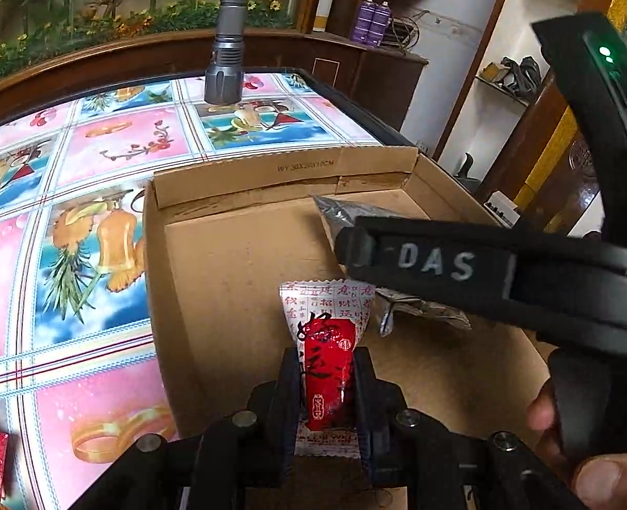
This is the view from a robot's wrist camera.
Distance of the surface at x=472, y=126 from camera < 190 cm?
Yes

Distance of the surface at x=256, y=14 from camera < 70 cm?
No

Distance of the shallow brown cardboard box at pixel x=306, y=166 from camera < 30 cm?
Yes

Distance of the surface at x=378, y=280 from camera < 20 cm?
Yes

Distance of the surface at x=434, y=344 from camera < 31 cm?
Yes

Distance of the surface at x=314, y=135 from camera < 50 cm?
Yes

